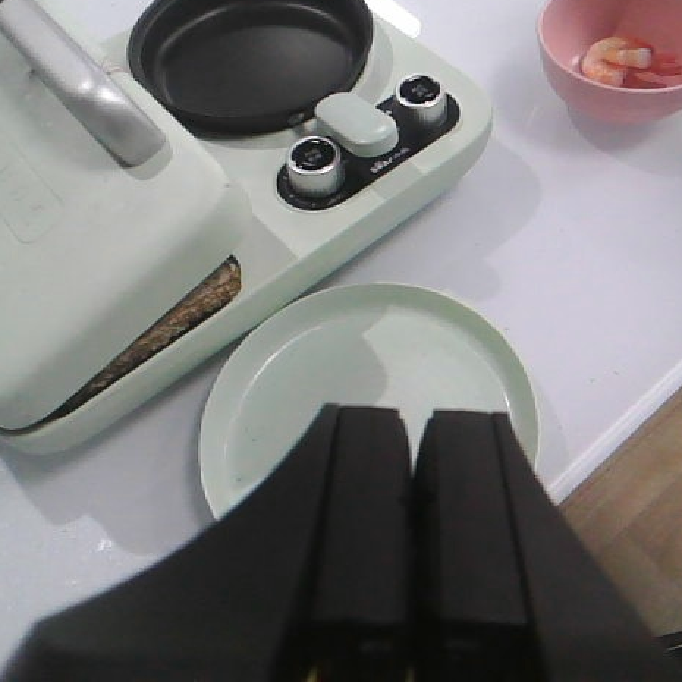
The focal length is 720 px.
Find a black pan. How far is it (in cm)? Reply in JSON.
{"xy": [238, 55], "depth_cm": 51.5}
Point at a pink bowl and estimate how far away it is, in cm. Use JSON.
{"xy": [659, 11], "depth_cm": 54.7}
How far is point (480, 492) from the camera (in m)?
0.09
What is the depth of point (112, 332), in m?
0.34
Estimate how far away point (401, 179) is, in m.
0.44
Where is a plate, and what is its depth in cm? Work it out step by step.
Position in the image: (389, 345)
Edges: (202, 415), (519, 360)
Apparent span = √((519 - 202)² + (415 - 360)²) = 322 px
Physical span ≈ 17.9 cm
Depth = focal length · physical span / apparent span = 720 · 17.9 / 322 = 40.0 cm
